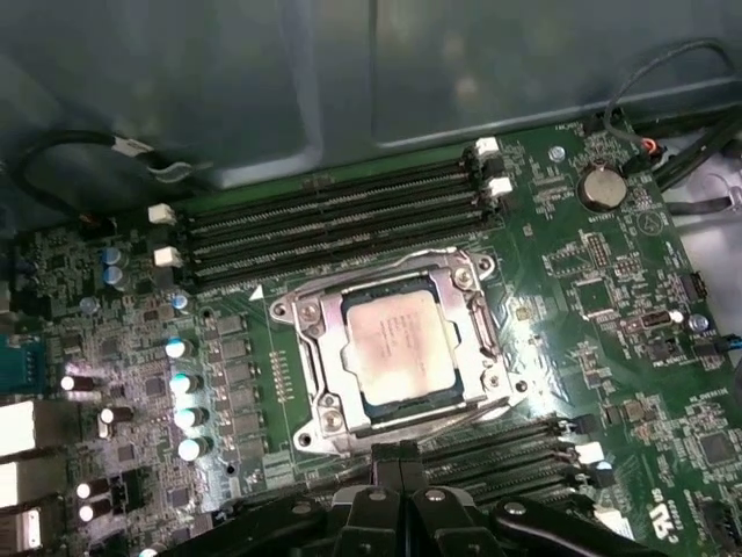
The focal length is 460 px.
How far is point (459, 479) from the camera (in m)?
0.185
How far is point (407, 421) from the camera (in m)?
0.187
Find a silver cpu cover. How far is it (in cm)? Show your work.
Location: (400, 351)
Edges: (304, 370), (494, 329)
Size in pixels = √((494 - 304)² + (370 - 329)²) = 194 px
Physical size ≈ 8.3 cm
Depth = focal length · physical size / size in pixels = 460 · 8.3 / 194 = 19.7 cm
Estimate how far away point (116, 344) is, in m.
0.198
